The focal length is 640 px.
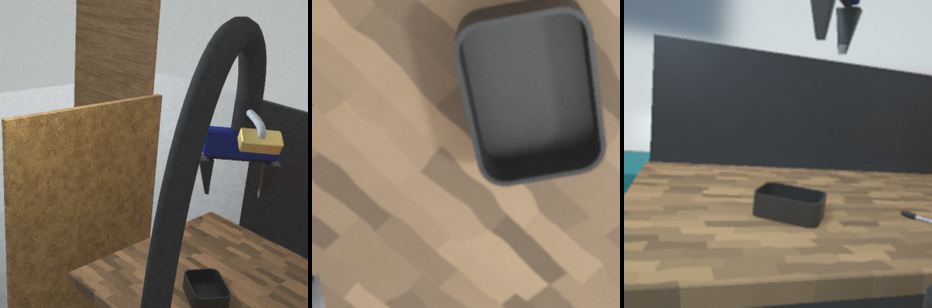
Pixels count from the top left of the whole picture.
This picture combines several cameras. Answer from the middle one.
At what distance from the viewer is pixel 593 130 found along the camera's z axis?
42.4 cm

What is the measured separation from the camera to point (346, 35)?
1.348ft

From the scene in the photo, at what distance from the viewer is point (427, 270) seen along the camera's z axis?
0.48 meters

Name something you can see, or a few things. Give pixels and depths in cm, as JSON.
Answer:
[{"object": "tray", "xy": [531, 89], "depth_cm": 41.8}]

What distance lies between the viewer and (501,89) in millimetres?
419
